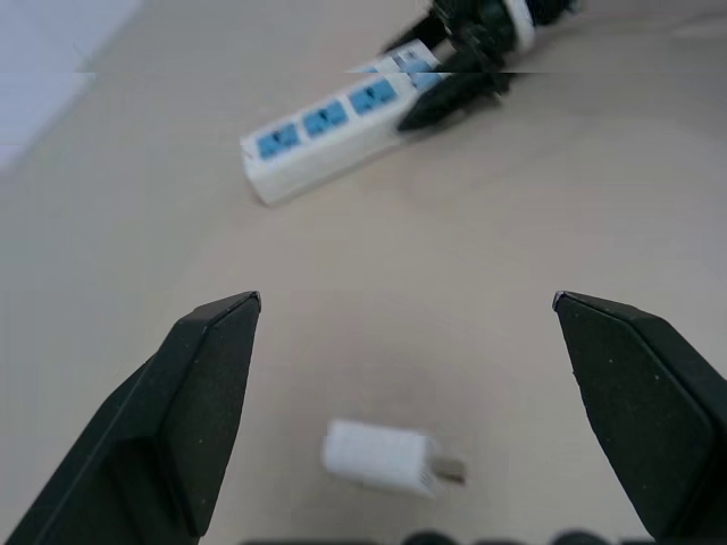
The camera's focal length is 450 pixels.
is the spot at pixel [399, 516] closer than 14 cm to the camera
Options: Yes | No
No
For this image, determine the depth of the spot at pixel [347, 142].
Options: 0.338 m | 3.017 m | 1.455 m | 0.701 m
0.338 m
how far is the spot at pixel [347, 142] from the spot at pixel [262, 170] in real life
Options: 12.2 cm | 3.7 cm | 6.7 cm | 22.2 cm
6.7 cm
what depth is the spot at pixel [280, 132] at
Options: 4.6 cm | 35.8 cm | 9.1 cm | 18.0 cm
35.8 cm
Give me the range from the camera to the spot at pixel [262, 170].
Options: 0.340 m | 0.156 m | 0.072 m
0.340 m
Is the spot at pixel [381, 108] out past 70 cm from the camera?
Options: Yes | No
No
